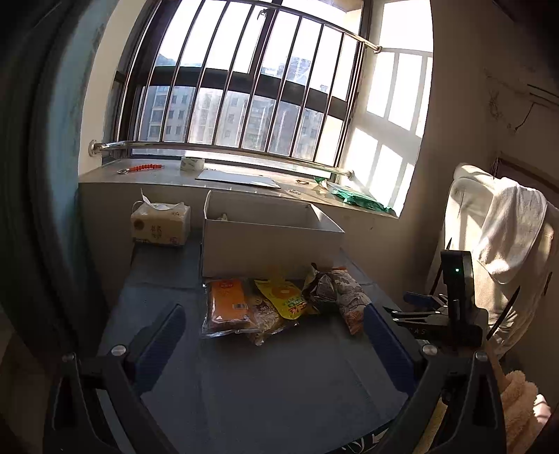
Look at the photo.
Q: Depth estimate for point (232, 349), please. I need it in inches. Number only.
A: 10.5
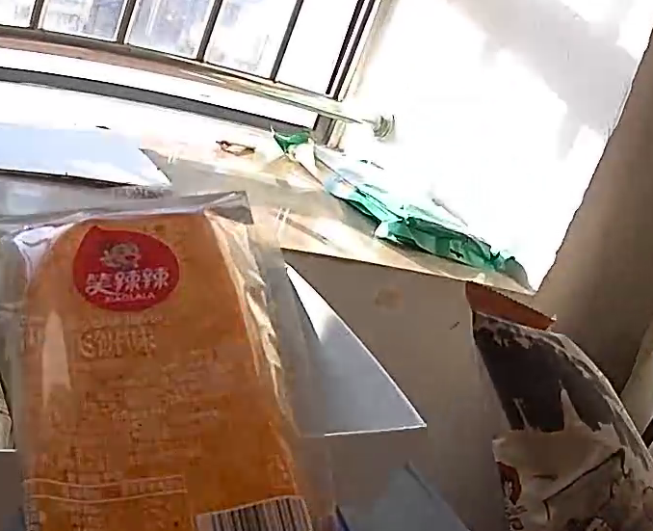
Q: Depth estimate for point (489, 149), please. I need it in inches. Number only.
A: 34.6
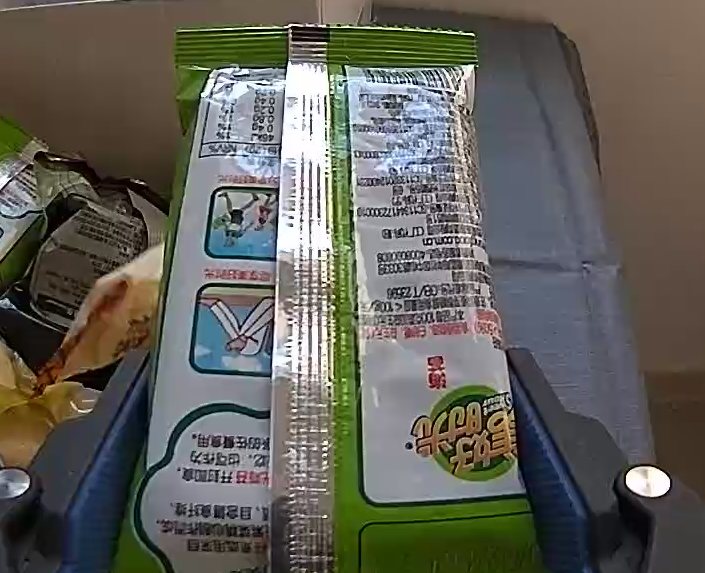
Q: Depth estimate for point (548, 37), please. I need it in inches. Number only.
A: 17.1
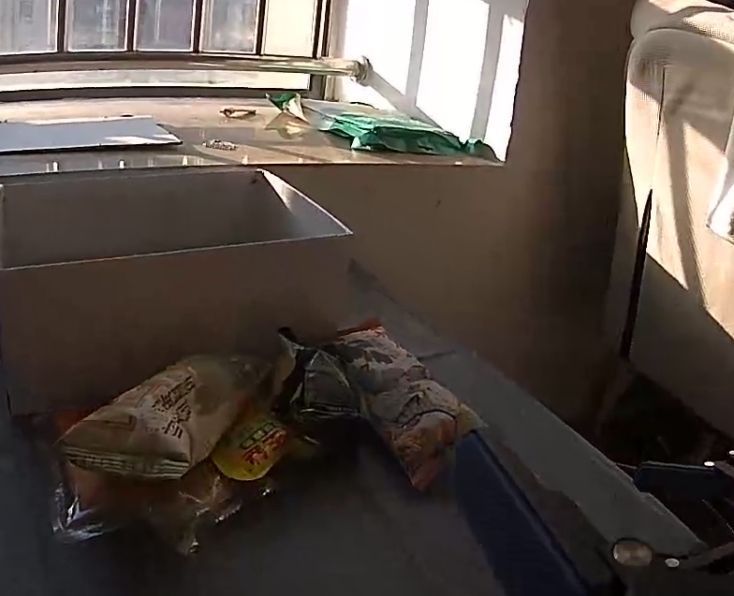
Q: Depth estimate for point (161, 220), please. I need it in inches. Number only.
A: 22.4
